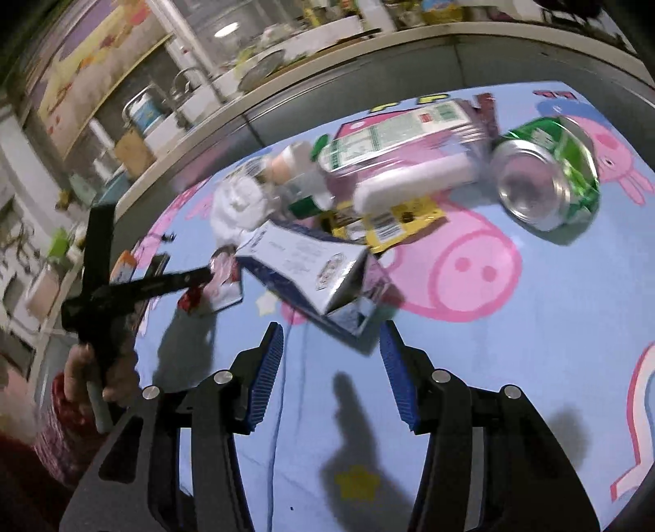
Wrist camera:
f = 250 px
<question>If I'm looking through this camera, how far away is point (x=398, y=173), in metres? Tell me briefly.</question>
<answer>Point (x=398, y=173) is at a depth of 0.175 m.</answer>
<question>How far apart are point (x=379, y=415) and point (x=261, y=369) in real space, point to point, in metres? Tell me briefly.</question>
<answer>Point (x=261, y=369) lies at a distance from point (x=379, y=415) of about 0.087 m.</answer>
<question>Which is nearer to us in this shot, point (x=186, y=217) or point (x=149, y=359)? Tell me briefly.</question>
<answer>Measured from the camera, the closer of point (x=186, y=217) and point (x=149, y=359) is point (x=149, y=359).</answer>
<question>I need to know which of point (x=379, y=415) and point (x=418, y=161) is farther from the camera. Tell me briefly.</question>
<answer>As for point (x=379, y=415) and point (x=418, y=161), the farther away is point (x=418, y=161).</answer>
